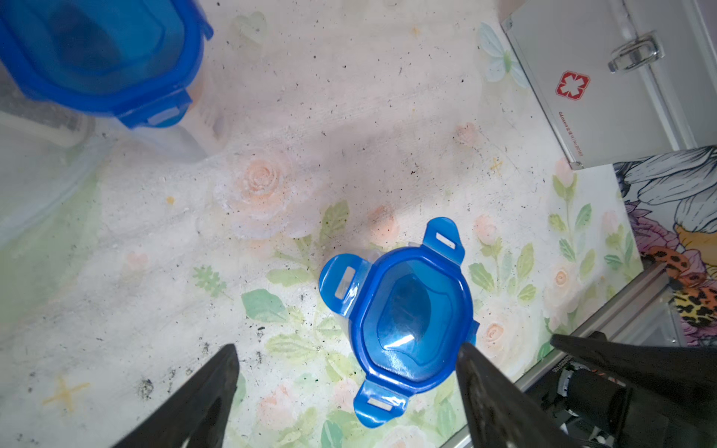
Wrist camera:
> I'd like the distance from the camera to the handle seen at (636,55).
288 mm
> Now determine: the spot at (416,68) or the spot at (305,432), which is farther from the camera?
The spot at (416,68)
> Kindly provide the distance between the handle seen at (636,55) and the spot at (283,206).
435 mm
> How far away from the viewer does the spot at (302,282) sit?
282 mm
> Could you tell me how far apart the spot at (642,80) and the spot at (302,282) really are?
458 mm
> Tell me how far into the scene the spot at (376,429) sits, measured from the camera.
301 mm
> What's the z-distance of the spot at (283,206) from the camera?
279 mm
